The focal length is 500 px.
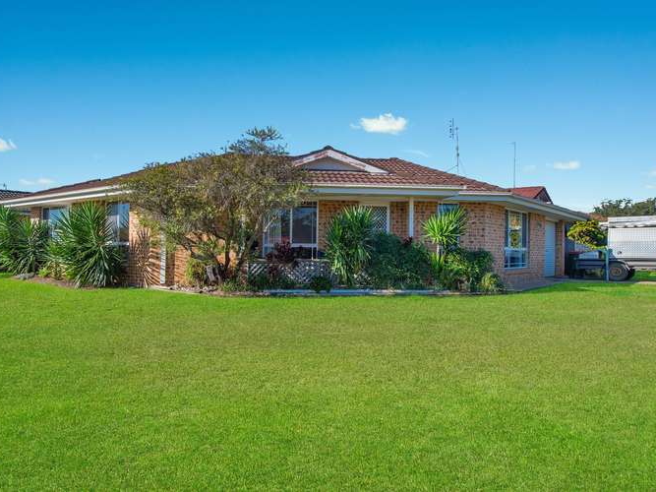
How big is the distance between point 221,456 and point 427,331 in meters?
5.66

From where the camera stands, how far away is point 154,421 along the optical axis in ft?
13.8

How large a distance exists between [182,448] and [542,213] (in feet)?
64.6

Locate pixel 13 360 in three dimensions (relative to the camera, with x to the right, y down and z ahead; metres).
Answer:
(-3.93, 1.43, 6.22)

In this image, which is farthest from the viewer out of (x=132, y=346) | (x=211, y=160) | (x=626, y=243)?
(x=626, y=243)

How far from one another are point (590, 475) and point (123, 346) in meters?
6.04

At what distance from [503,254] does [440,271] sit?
433 centimetres

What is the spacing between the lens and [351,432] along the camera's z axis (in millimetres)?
4009

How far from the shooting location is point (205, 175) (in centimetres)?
1252

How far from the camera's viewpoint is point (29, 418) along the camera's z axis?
4.21 meters

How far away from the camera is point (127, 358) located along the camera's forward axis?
6439mm

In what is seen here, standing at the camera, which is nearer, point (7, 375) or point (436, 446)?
point (436, 446)

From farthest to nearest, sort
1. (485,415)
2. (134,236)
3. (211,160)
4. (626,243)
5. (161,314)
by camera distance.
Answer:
(626,243), (134,236), (211,160), (161,314), (485,415)

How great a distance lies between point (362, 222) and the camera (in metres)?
14.3

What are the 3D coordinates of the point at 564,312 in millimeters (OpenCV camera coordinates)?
(5179, 1455, 11005)

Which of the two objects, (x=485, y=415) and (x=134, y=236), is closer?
(x=485, y=415)

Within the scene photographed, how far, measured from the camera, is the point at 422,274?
1489 centimetres

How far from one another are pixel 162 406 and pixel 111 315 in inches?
242

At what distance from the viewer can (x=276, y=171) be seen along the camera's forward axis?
12.8 metres

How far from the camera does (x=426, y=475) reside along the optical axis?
10.9 ft

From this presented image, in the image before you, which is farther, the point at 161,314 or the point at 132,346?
the point at 161,314

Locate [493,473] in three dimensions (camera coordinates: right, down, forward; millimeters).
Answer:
(1104, 1521, 3348)

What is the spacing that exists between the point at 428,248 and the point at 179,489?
13.6 metres
